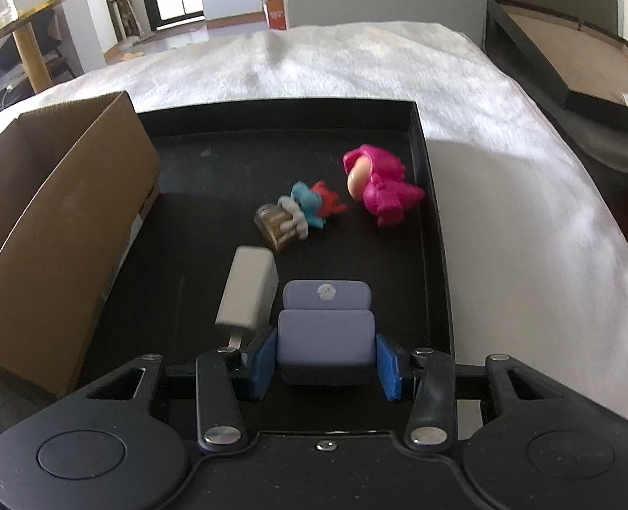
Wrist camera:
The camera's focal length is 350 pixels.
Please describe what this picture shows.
A gripper is positioned over a shallow tray that contains several small objects, including toy figures, with a cardboard box at the left and a pale cloth beneath.
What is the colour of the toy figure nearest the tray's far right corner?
Bright pink, with a paler patch.
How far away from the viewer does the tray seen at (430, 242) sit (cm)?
19.9
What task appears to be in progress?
The gripper appears to be picking up or placing a small object in the tray.
